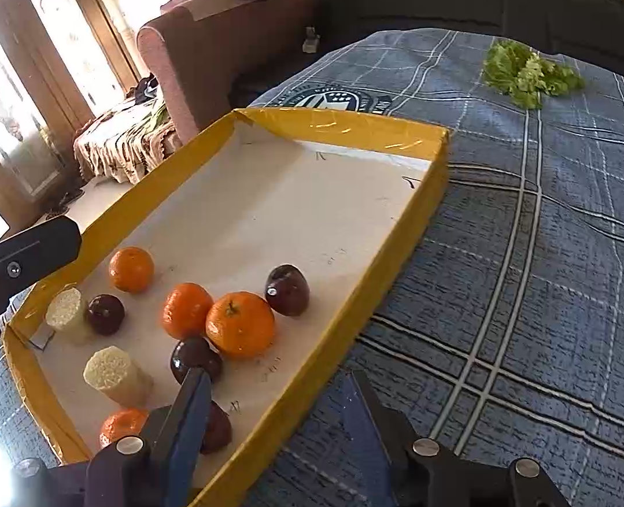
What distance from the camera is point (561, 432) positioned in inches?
4.90

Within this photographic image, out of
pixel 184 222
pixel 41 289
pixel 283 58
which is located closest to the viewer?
pixel 41 289

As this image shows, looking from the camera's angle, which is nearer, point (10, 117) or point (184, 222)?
point (184, 222)

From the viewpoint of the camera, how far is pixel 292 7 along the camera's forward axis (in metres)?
1.328

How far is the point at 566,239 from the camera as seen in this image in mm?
197

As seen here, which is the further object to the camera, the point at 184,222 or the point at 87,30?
the point at 87,30

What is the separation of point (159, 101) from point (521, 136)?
187.9 centimetres

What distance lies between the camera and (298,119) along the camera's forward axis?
12.70 inches

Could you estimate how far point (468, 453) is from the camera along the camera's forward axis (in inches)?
5.21

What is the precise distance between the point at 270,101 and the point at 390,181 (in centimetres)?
23.6

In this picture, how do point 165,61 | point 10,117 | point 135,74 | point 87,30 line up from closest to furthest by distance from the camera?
point 165,61, point 10,117, point 87,30, point 135,74

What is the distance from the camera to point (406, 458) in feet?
0.229

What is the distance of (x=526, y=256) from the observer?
7.86 inches

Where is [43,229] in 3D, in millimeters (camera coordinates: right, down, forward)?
(-92, -11, 98)

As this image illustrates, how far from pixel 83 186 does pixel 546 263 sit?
118.27 inches

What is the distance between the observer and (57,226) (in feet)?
0.341

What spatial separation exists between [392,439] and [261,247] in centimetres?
19.0

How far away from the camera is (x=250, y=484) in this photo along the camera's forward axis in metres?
0.133

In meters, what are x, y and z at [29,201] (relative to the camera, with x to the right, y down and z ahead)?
(-2.289, -0.495, 2.215)

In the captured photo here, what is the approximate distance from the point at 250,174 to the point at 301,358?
195 millimetres

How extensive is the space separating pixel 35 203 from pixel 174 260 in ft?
9.775

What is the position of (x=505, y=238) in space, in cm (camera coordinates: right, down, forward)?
(13.0, -1.3, 21.4)

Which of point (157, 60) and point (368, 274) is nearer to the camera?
point (368, 274)
